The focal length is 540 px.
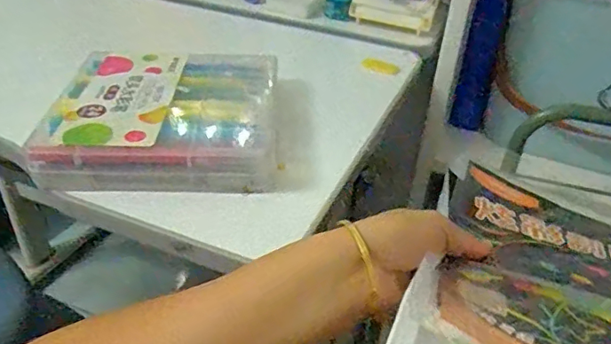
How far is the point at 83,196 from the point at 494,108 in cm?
49.2

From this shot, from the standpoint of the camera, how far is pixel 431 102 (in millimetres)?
621

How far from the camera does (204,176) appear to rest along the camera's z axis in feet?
1.29

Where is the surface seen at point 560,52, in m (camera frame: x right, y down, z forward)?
(0.285, -0.133, 0.598)

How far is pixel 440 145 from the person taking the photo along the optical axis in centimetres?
62.6

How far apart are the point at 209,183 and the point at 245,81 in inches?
5.11

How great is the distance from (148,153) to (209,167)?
4.4 cm

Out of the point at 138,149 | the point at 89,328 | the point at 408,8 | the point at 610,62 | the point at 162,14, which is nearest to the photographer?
the point at 89,328

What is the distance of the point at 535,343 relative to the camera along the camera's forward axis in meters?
0.27

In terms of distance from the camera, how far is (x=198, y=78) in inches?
18.93

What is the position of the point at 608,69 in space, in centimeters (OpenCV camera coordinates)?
(32.9, -11.1, 58.1)

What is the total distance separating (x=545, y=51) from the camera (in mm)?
605

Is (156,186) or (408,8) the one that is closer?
(156,186)

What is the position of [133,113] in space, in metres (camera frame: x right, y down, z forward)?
(-0.137, -0.047, 0.426)

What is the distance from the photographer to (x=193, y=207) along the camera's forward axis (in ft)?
1.34

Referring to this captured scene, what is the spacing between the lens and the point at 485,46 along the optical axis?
63.1 cm

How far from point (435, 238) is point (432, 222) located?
0.43 inches

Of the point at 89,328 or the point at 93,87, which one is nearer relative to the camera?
the point at 89,328

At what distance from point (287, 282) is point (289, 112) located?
23.1cm

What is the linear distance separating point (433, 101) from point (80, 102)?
381 millimetres

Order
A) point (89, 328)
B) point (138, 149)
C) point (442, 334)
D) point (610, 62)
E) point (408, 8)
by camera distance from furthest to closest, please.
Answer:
1. point (408, 8)
2. point (610, 62)
3. point (138, 149)
4. point (89, 328)
5. point (442, 334)

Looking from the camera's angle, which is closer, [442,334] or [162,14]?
[442,334]

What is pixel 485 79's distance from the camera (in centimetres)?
65.5
